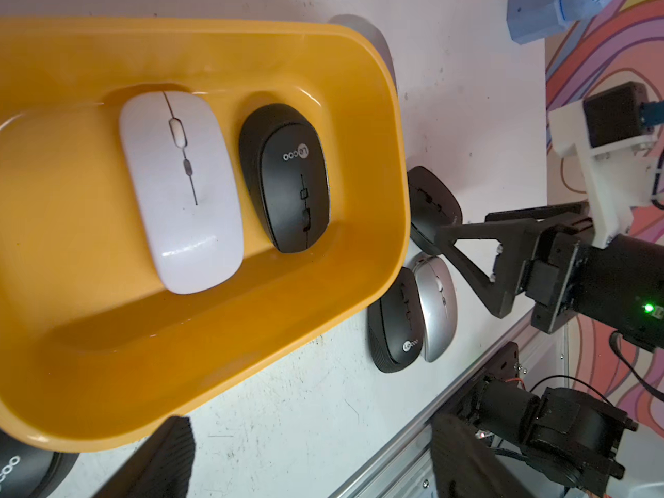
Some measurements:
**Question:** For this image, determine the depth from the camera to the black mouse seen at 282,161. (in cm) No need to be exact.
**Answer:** 22 cm

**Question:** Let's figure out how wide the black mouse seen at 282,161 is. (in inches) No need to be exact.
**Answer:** 2 in

